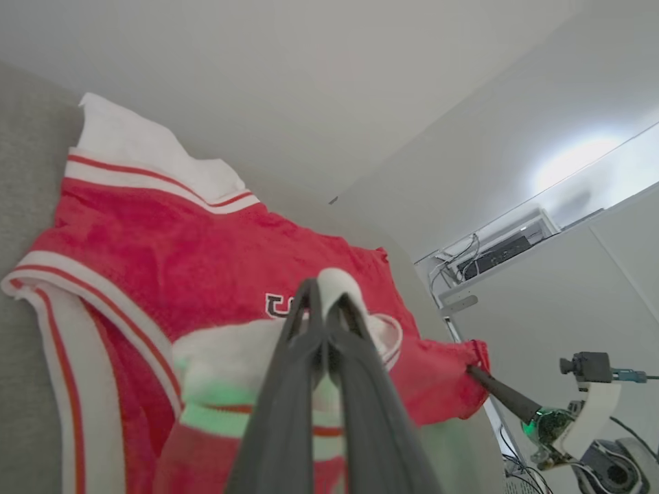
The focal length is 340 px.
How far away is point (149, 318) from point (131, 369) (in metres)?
0.03

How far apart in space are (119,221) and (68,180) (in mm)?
35

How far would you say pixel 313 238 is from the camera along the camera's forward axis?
0.36 meters

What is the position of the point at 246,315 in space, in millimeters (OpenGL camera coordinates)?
(-59, -48, -241)

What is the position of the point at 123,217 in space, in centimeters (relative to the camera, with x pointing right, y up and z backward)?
(-13.0, 1.8, -21.0)

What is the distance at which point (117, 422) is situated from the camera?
0.15m

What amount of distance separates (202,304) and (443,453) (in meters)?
0.33

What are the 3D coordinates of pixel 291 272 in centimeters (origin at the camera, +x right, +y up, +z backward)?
(-3.4, -2.3, -30.1)

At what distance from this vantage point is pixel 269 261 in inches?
11.37

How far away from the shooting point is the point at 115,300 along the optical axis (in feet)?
0.58

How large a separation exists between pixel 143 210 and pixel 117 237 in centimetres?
3.0

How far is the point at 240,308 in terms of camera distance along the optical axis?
239mm

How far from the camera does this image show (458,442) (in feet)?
1.36

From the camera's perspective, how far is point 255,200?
32.3cm

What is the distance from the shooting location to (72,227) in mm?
181

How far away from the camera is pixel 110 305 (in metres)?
0.17

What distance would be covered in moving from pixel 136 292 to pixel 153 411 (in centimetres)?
6.4
